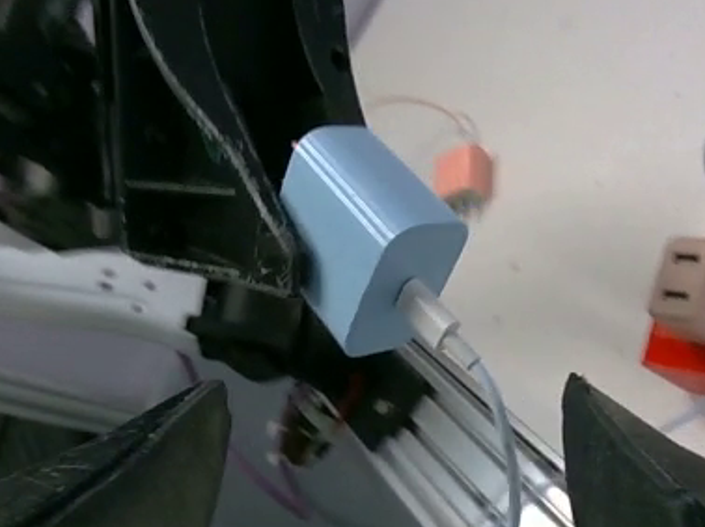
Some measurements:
Which gripper side, right or left, should face away from the plug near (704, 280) for a sideways push, as the camera sees it?
(A) left (B) right
(A)
Measured horizontally, which side edge of the photo is a shorter distance from the plug: left or right?
(A) right (B) left
(A)
A card covers exactly one half of the image, left or right. Which half must it be if the orange-red plastic block near (694, 367) is hidden?
(A) left (B) right
(B)
In an image editor, if I drag the gripper horizontally until it overlaps the orange-red plastic block near (694, 367), which direction, right or left, do I drag?
(A) left (B) right
(B)
